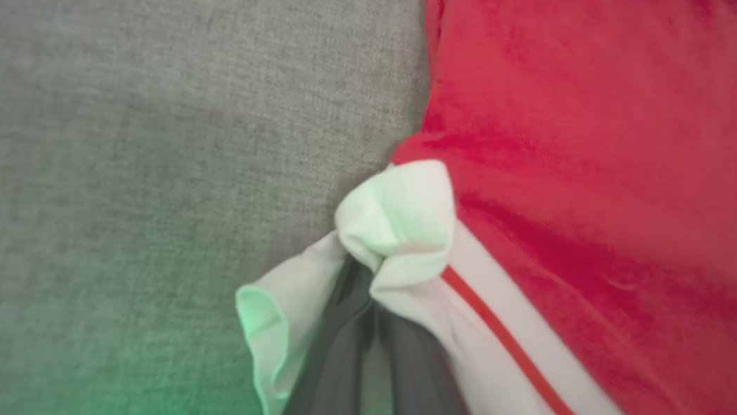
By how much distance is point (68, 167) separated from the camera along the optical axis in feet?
0.259

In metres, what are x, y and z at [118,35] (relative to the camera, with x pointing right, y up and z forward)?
(-0.064, 0.044, 0.085)

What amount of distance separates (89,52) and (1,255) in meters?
0.051

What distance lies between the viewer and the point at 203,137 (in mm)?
87

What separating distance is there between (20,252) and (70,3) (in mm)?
63

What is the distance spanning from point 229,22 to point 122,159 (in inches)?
1.79

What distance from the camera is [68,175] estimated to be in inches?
3.10

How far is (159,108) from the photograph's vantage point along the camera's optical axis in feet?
0.283

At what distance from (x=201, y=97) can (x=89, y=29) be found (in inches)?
1.27

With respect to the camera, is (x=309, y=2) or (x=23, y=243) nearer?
(x=23, y=243)

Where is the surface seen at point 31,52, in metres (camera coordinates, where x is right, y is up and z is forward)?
(-0.082, 0.038, 0.080)

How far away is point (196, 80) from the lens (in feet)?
0.292

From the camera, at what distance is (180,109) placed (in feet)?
0.286

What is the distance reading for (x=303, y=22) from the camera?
9.5 cm

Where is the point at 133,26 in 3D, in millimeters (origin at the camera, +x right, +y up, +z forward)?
(-61, 47, 86)

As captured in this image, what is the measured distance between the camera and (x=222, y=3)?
0.300 feet

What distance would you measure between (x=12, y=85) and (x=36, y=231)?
0.035m

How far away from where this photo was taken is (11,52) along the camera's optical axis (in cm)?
7.8

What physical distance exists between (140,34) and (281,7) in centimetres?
3.7
